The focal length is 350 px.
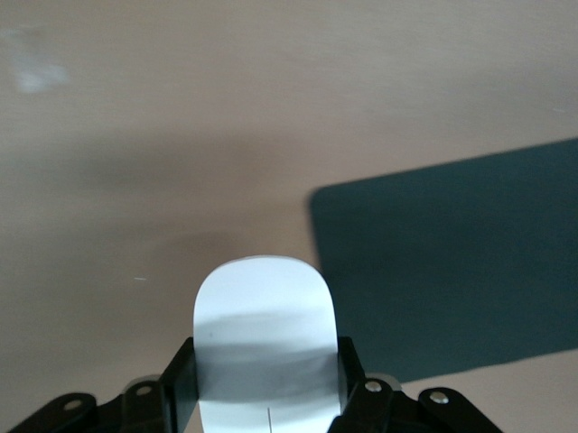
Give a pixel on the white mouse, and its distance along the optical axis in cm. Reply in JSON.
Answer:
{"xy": [264, 319], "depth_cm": 14.2}

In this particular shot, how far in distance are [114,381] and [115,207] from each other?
0.420ft

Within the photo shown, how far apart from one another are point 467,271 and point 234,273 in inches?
6.78

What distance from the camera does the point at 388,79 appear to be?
19.8 cm

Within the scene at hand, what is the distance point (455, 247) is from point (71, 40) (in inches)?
10.05

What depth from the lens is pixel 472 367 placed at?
26.1 cm

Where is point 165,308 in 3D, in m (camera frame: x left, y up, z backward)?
(0.084, -0.059, -0.231)

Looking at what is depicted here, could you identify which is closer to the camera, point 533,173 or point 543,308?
point 533,173

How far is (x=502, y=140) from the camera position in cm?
21.2

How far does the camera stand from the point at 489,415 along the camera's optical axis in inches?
10.90

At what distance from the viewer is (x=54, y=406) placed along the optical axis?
10.4 cm

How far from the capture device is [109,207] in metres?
0.210

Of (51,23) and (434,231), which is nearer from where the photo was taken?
(51,23)

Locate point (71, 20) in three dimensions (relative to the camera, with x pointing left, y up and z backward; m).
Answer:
(0.113, 0.103, -0.179)

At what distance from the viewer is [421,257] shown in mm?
232

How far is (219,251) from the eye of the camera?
0.222 meters

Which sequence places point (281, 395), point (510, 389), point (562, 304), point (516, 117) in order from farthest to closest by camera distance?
point (510, 389), point (562, 304), point (516, 117), point (281, 395)

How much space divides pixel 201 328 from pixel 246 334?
1.8 cm
